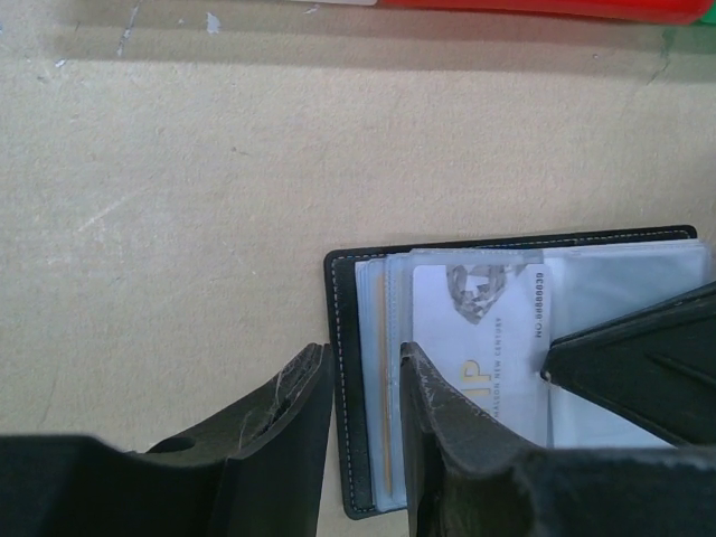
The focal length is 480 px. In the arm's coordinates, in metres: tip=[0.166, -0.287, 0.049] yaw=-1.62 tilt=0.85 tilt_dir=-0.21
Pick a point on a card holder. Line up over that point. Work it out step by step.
Card holder: pixel (341, 260)
Where the gripper would land: (352, 340)
Gap right in the picture ≈ -0.004 m
Gap up in the picture ≈ 0.030 m
Picture right, in the arm's axes = (cos(yaw), sin(yaw)) = (cos(-1.62), sin(-1.62)) = (-0.049, -0.999)
Picture up, in the arm's axes = (-sin(yaw), cos(yaw)) = (0.999, -0.049)
Move = gap right * picture right + gap up * picture up = -0.004 * (-0.049, -0.999) + 0.030 * (0.999, -0.049) = (0.030, 0.003) m
Goal = tip + move = (0.166, -0.287) + (0.030, 0.003) = (0.196, -0.284) m
Length of the move = sqrt(0.030^2 + 0.003^2) = 0.030 m
Lined up to begin with (within 0.02 m)? 0.030 >= 0.02, so no
